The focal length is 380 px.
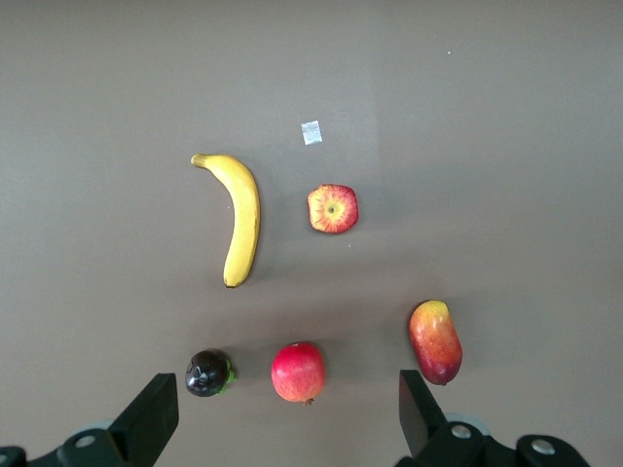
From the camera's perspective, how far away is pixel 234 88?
516 mm

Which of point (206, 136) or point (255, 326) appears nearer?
point (206, 136)

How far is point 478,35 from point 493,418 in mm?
565

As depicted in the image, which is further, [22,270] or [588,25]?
[22,270]

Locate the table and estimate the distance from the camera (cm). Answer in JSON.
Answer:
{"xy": [288, 418], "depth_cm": 58.3}

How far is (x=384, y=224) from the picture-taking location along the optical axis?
54.1 cm

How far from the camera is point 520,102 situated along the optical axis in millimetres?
517

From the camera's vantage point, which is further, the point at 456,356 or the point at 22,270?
the point at 22,270

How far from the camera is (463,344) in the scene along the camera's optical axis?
566mm

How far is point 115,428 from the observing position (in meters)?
0.114

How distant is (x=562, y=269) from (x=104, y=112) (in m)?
0.692

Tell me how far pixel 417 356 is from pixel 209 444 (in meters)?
0.353

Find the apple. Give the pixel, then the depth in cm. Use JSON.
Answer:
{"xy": [333, 208], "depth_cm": 47.5}

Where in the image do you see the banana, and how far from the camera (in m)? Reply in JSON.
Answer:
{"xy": [241, 219], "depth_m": 0.507}

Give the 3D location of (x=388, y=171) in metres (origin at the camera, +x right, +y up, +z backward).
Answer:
(0.105, 0.093, -0.531)

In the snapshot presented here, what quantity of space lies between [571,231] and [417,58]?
0.331m

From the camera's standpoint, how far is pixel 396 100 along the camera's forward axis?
1.698 ft

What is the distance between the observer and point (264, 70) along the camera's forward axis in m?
0.512

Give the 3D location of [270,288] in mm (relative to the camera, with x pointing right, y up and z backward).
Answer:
(-65, -75, -555)

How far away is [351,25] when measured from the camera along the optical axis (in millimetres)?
504
